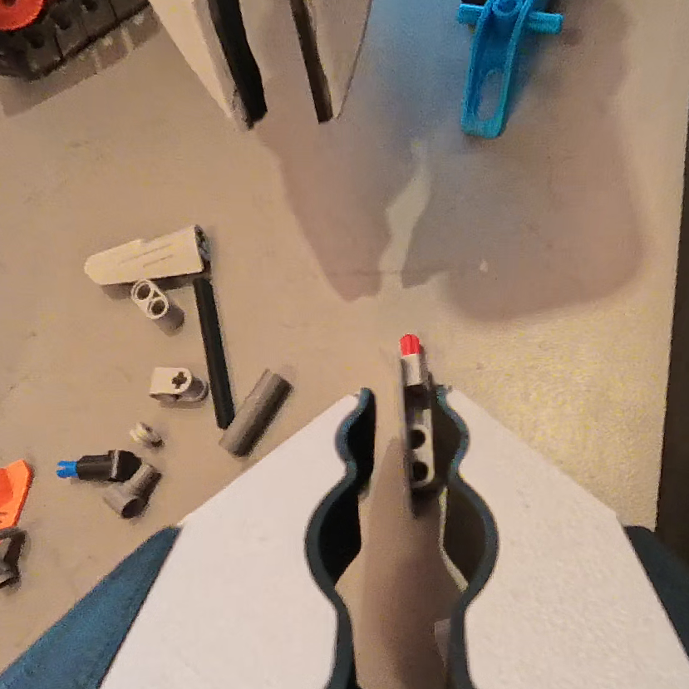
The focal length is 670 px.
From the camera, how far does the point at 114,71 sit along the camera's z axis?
25.9cm

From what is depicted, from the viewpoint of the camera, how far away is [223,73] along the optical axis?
0.466ft

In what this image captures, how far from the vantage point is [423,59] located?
20.9 cm

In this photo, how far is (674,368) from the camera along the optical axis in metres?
0.14

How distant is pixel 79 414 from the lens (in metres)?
0.21

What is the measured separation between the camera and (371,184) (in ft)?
0.65

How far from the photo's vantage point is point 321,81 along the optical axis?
0.14 m

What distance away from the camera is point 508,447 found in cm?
10.9
